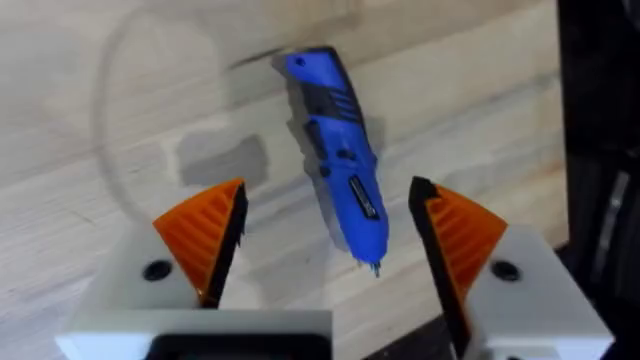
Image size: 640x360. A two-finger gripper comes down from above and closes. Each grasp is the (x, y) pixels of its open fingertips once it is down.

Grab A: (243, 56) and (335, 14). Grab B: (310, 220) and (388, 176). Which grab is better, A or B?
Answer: B

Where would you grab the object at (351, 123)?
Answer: [[311, 188], [378, 156]]

